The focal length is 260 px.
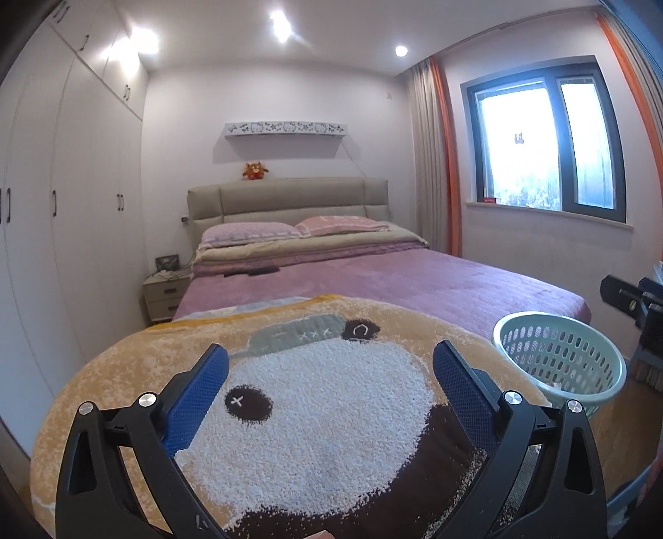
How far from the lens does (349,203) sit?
2.318 metres

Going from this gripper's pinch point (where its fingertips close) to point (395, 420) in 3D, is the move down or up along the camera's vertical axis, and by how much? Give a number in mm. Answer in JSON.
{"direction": "down", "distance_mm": 93}

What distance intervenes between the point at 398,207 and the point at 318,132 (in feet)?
3.821

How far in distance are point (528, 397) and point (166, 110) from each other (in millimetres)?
2807

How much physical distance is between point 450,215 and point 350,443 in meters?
2.484

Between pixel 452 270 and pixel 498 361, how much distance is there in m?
1.175

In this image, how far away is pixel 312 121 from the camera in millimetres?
2161

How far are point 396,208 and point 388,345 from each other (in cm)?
257.2

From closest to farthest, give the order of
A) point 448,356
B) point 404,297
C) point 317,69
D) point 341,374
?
1. point 448,356
2. point 341,374
3. point 404,297
4. point 317,69

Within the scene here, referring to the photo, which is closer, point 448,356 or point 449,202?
point 448,356

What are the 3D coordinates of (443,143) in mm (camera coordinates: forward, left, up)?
(2094, -1088, 1273)

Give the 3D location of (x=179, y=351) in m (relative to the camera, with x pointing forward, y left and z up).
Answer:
(0.284, 0.203, -0.103)

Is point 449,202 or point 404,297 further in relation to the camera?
point 449,202

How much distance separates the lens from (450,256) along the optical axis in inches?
63.77

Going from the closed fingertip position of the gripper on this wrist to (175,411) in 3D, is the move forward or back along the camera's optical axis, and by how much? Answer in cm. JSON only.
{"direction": "back", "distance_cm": 6.9}

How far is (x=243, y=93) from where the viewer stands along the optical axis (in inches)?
73.64

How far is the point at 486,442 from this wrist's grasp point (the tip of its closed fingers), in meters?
0.091

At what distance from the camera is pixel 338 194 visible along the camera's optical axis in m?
2.265

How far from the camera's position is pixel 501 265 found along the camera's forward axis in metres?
1.851

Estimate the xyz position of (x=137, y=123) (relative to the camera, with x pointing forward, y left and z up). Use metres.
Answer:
(1.437, 1.704, 1.316)

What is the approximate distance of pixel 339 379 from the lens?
250 mm

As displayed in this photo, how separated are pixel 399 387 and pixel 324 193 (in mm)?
2147

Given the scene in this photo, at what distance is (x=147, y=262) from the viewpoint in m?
1.882

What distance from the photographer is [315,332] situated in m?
0.341

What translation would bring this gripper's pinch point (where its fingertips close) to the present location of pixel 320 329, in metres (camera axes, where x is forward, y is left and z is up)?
(0.217, 0.017, -0.042)

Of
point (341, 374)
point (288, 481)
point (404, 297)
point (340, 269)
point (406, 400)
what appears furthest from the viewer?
point (340, 269)

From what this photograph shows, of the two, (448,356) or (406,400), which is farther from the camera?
(406,400)
